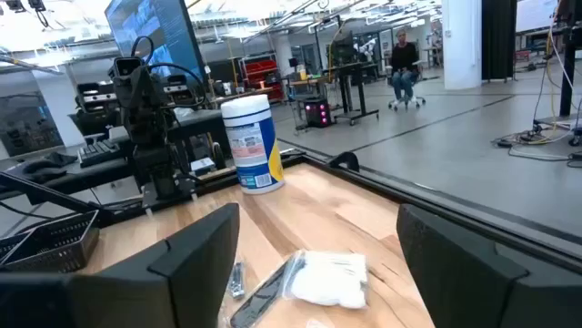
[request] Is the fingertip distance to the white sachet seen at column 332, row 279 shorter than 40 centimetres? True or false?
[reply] true
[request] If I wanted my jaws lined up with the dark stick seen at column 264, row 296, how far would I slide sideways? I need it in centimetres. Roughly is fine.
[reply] Roughly 4 centimetres to the left for the dark stick seen at column 264, row 296.
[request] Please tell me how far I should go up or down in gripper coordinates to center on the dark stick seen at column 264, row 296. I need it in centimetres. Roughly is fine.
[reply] In the gripper's frame, the vertical correction needed to align with the dark stick seen at column 264, row 296 is 22 centimetres down.
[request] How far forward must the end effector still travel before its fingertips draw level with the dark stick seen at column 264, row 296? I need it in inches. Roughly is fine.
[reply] 7 inches along the approach axis.
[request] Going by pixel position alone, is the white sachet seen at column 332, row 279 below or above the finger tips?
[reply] The white sachet seen at column 332, row 279 appears below the finger tips in the image.
